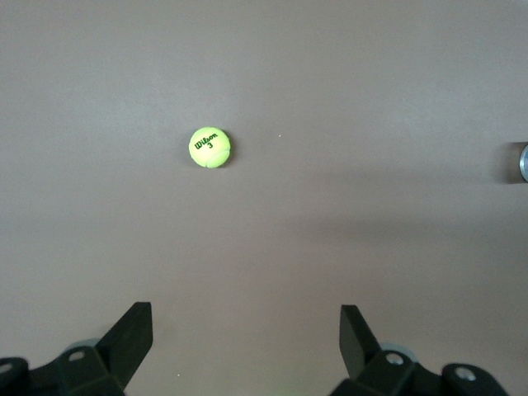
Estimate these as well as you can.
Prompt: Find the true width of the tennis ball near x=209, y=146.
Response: 6.6 cm

